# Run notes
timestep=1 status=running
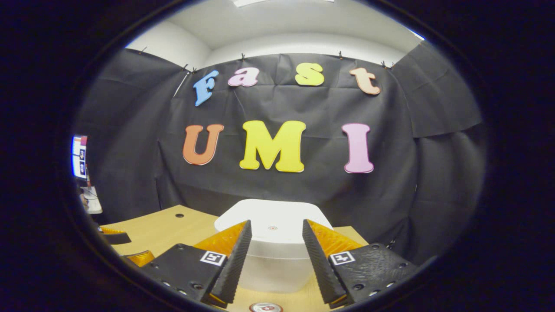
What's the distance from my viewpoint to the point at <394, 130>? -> Somewhere near 59.2 cm.
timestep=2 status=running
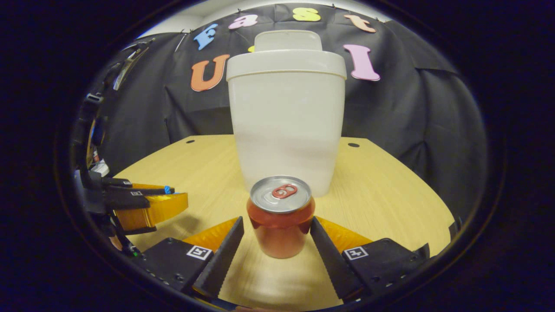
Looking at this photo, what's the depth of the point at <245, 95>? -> 19.3 cm.
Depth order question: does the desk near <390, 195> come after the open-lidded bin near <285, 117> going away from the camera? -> Yep
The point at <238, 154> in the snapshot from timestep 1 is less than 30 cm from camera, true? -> Nope
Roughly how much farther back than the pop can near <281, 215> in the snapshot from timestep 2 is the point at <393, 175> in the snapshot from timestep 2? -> 20.3 cm behind.
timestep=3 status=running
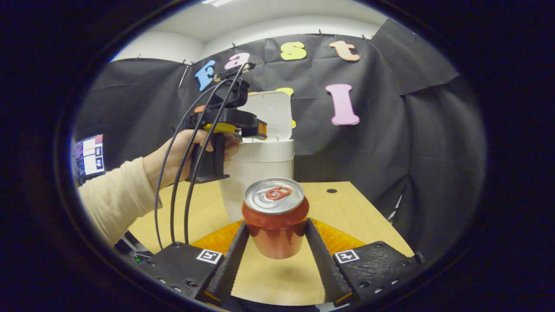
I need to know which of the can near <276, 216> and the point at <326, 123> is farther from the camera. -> It would be the point at <326, 123>.
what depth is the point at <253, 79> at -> About 79.3 cm from the camera.
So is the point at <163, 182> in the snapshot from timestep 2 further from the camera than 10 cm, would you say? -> Yep
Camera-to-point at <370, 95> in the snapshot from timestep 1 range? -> It's about 63.2 cm away.
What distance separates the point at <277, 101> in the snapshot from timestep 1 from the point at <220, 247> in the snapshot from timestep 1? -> About 80.9 cm.
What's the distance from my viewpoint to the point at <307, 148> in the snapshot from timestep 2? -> I'd estimate 23.0 cm.
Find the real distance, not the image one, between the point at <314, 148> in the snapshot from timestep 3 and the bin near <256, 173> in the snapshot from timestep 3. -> Somewhere around 53.0 cm.
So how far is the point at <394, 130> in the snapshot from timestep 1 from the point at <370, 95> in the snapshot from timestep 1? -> About 28.4 cm, straight-line.
